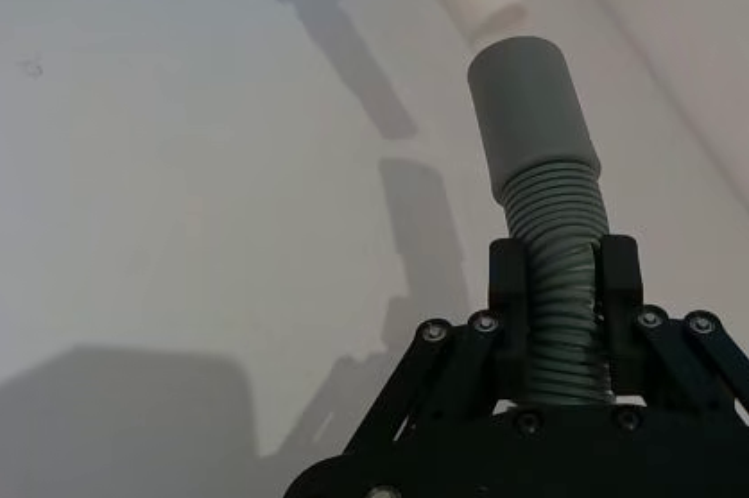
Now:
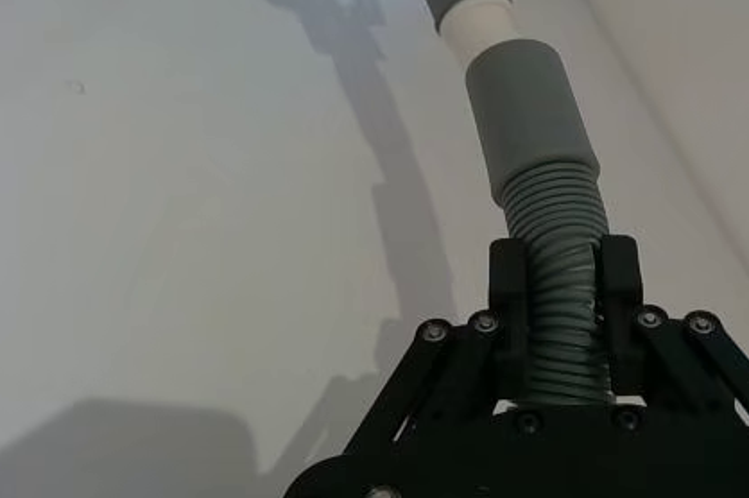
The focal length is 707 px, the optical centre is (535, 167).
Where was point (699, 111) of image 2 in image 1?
[666, 25]
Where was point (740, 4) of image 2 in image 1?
out of view
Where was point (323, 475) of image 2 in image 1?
on the gripper
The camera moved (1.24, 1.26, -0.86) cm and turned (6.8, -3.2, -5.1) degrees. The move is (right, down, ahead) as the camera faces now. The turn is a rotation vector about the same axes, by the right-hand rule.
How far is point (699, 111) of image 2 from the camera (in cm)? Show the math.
In image 1: (666, 25)
Lens distortion: small
Without the rotation = (666, 25) rotated by (-6.8, 3.2, 5.1) degrees = (713, 123)
Parallax in x = 713 − 699 = 14 px
Pixels from centre = 713 − 535 = 178 px
Depth = (focal length × move right − pixels from centre × move ahead) ÷ parallax = (707 × 1.24 − 178 × (-0.86)) ÷ 14 = (876.68 − (-153.08)) ÷ 14 = 1029.76 ÷ 14 = 73.6 cm
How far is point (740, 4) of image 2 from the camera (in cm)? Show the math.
In image 1: out of view, so can't triangulate
Estimated depth ≈ 72.4 cm
